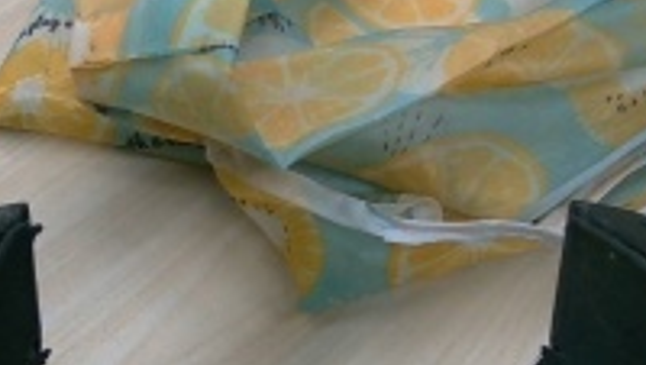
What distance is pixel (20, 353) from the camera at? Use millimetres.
88 millimetres
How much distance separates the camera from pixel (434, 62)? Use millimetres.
144 millimetres
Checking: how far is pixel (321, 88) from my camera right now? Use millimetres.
155 millimetres
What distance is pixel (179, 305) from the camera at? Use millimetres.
178 millimetres
